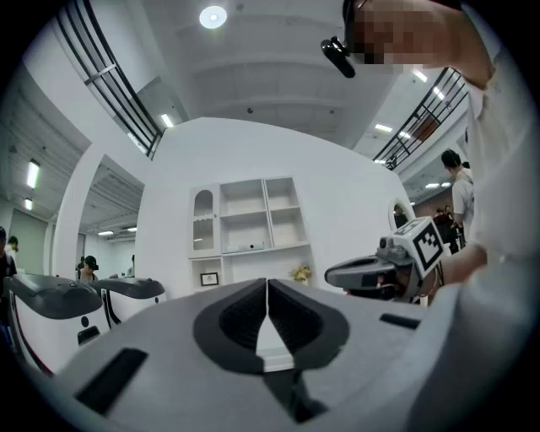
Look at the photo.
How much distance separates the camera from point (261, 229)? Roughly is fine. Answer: Roughly 1.2 meters.
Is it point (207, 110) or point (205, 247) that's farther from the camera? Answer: Point (207, 110).
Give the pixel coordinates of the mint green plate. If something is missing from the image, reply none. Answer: none
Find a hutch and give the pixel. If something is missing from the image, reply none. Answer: (258, 220)
